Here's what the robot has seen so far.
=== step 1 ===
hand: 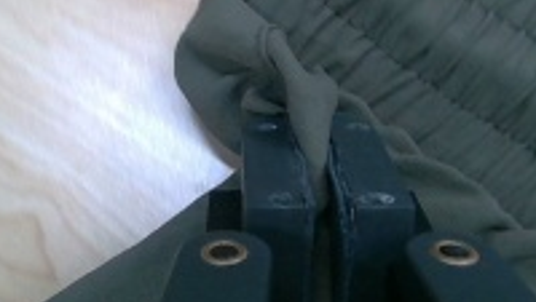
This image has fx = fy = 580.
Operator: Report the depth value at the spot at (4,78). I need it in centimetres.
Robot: 13.2 centimetres
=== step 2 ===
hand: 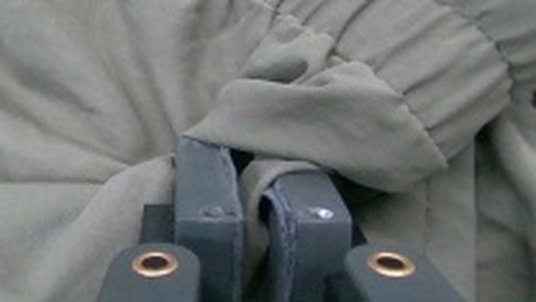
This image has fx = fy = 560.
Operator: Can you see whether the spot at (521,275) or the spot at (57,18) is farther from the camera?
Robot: The spot at (57,18)
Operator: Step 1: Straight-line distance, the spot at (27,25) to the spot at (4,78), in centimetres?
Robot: 1.5 centimetres
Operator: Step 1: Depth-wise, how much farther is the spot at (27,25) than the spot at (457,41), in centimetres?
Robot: 2.3 centimetres
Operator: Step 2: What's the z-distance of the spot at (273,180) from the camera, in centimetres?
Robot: 9.3 centimetres
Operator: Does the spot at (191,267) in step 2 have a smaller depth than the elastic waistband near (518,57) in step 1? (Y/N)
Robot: Y
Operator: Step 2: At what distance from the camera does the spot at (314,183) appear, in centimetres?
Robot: 9.1 centimetres
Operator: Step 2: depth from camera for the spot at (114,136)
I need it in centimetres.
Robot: 13.9 centimetres
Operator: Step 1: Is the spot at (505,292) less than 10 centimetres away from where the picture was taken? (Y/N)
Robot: Y
